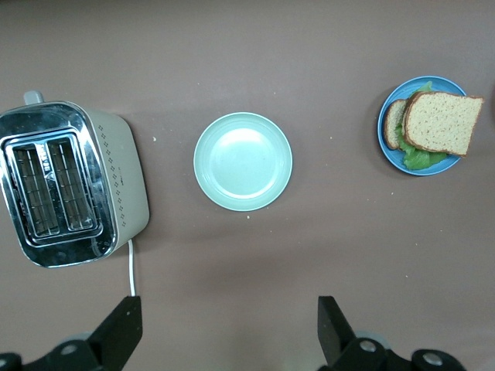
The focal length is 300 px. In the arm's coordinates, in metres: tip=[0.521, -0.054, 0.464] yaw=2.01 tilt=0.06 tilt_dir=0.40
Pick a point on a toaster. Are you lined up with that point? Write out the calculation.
Toaster: pixel (71, 174)
Where the gripper would land: (245, 184)
Offset right in the picture ≈ -0.263 m
Offset up in the picture ≈ 0.044 m
Picture right, in the arm's axes = (cos(yaw), sin(yaw)) = (cos(2.01), sin(2.01)) = (-0.425, 0.905)
Picture up, in the arm's axes = (-sin(yaw), cos(yaw)) = (-0.905, -0.425)
Move = offset right × picture right + offset up × picture up = -0.263 × (-0.425, 0.905) + 0.044 × (-0.905, -0.425) = (0.072, -0.257) m
New position = tip + move = (0.521, -0.054) + (0.072, -0.257) = (0.593, -0.311) m
Length of the move = √(0.072² + (-0.257)²) = 0.267 m
Lined up (within 0.02 m)? 0.267 ≥ 0.02, so no
